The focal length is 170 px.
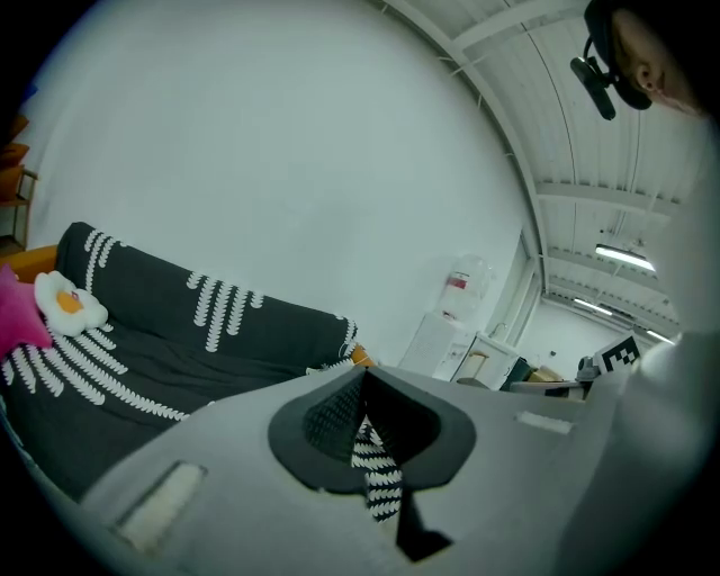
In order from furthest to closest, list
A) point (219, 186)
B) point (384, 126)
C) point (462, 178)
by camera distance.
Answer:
1. point (462, 178)
2. point (384, 126)
3. point (219, 186)

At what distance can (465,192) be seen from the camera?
104.3cm

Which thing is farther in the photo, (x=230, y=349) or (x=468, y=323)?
(x=468, y=323)

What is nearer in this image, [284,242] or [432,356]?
[284,242]

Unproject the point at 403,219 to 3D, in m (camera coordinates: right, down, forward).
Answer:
(0.226, -0.346, 0.868)

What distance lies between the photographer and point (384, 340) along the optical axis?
105.2 cm

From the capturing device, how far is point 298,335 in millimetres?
691

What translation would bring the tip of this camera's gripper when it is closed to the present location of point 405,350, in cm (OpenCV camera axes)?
(31.8, 43.6, 107.4)

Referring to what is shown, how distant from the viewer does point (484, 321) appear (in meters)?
1.788

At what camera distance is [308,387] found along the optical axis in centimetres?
7.6

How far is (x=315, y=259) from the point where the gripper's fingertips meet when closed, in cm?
66.3

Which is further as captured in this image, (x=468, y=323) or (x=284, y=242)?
(x=468, y=323)

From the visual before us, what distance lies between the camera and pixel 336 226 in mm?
721

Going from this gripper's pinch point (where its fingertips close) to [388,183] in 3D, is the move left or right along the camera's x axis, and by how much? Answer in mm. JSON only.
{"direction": "right", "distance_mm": 128}

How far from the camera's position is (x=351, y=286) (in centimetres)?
83.9

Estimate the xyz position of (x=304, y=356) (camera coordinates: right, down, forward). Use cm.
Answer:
(-25.2, 32.0, 70.0)

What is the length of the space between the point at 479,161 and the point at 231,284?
1857 mm

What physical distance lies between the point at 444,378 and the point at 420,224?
1078 mm

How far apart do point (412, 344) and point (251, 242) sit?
1.167m

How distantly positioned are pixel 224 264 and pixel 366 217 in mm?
641

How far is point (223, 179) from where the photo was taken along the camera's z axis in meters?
0.465

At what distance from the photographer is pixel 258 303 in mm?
610

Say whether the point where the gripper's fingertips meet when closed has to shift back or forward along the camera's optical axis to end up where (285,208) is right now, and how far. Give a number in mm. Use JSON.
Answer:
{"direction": "forward", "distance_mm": 494}

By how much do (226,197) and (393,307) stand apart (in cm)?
97.7

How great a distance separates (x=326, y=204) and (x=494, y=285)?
6.456ft

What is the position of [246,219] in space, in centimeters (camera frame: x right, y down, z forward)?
(-43.2, -24.3, 55.1)

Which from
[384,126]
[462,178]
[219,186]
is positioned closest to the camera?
[219,186]
